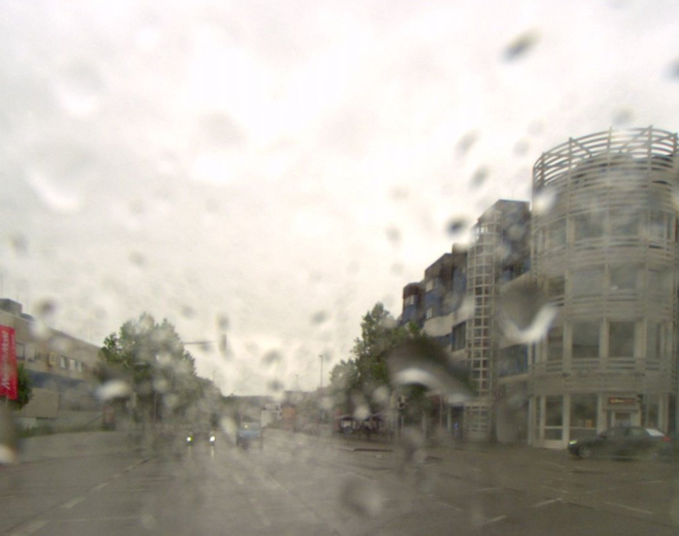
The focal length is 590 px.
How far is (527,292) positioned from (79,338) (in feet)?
166

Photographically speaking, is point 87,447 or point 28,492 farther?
point 87,447

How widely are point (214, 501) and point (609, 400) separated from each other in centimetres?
2715

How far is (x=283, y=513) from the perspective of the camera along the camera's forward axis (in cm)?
992

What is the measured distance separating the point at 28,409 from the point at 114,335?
1924cm

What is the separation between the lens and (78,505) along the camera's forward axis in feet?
34.9

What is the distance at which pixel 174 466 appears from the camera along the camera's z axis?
785 inches

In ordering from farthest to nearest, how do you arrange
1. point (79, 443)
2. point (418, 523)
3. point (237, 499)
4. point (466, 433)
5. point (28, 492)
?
1. point (466, 433)
2. point (79, 443)
3. point (28, 492)
4. point (237, 499)
5. point (418, 523)

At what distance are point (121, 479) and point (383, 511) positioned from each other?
895 cm

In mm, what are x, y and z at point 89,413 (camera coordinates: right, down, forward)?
(-27539, 15418, 61646)

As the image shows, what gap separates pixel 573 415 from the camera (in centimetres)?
3340

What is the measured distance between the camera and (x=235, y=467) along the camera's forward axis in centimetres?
1916

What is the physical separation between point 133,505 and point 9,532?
10.0ft

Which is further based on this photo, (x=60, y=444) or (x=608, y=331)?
(x=608, y=331)

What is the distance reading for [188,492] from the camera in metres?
13.0

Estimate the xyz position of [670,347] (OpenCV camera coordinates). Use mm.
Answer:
(18985, 4745, 35489)

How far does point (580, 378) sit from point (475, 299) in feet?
52.5

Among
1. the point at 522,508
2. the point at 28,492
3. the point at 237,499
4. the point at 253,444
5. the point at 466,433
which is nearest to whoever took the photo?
the point at 522,508

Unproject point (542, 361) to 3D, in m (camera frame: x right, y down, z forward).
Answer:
(11.90, 5.63, 35.71)

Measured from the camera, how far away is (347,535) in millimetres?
8123

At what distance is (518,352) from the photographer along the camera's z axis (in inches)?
1780

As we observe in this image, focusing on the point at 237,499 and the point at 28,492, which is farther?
the point at 28,492

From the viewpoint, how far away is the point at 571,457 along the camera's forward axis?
28.2 meters
